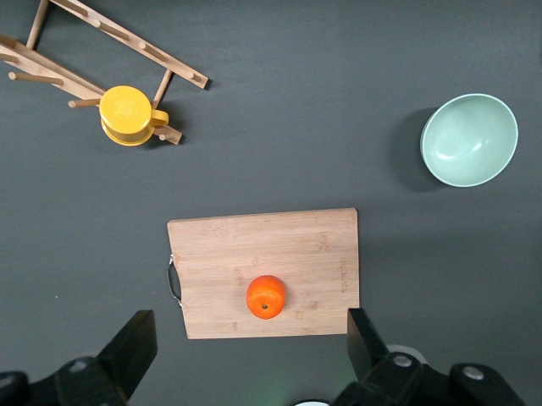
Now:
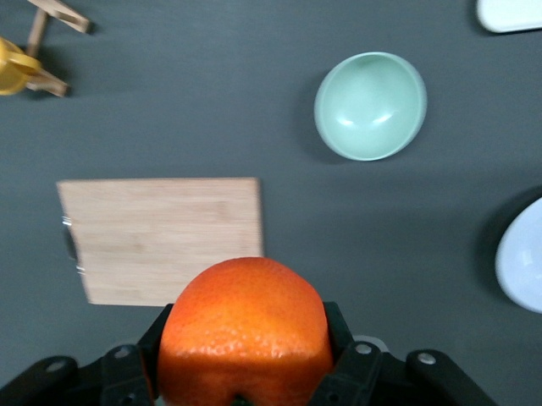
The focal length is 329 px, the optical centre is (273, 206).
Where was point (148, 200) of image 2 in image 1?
[253, 235]
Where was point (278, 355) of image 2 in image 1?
out of view
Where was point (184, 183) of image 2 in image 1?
[288, 217]
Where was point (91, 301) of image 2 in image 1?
[189, 336]
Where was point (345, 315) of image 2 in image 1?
[439, 335]
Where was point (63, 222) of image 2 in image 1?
[171, 260]
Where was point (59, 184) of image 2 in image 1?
[170, 225]
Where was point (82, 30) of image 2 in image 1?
[202, 86]
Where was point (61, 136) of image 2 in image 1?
[171, 180]
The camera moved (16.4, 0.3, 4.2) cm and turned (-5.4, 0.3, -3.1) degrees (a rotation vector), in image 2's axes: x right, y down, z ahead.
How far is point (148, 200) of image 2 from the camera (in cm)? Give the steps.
In image 1: (253, 235)
Lens distortion: small
With the camera's turn undone = (253, 235) rotated by (5.4, -0.3, 3.1) degrees = (251, 203)
Disparity in x = 251 - 148 = 103 px
Pixels from centre = 251 - 273 = -22 px
Depth = (focal length * move right - pixels from centre * move ahead) / disparity = (329 * 16.4 - (-22) * 4.2) / 103 = (5395.6 - (-92.4)) / 103 = 5488 / 103 = 53.3 cm
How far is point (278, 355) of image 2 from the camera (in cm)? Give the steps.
In image 1: out of view, so can't triangulate
Depth by eye: about 10.6 cm
